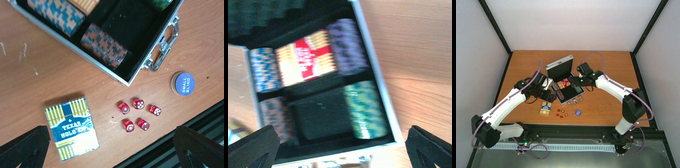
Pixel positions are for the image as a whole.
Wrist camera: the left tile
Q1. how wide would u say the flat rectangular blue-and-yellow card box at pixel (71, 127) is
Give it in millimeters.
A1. 64 millimeters

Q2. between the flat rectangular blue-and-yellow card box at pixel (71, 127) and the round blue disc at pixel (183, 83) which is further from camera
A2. the round blue disc

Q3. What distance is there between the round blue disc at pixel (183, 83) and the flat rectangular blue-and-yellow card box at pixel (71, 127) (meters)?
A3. 0.23 meters

